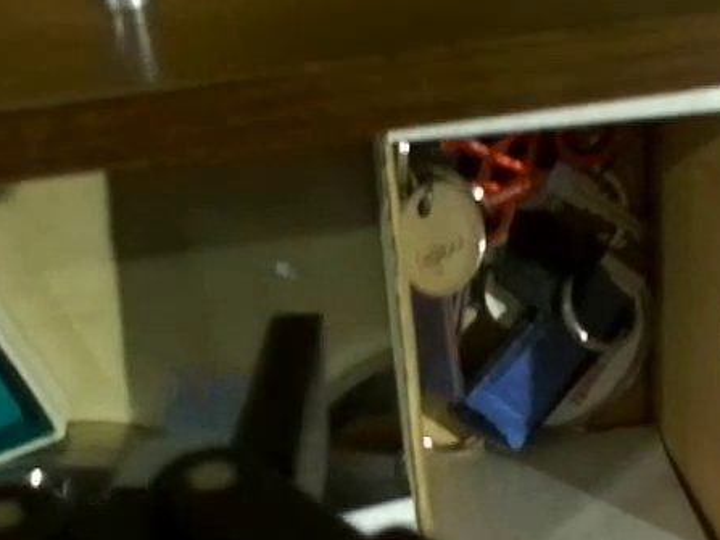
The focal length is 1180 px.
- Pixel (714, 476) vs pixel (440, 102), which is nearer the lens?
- Pixel (440, 102), I think.
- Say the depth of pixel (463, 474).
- 365 millimeters from the camera.
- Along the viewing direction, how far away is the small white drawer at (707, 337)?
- 319 millimeters or so.
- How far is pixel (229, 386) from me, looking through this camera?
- Close to 378 millimeters.
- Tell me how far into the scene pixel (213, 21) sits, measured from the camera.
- 245 millimeters.
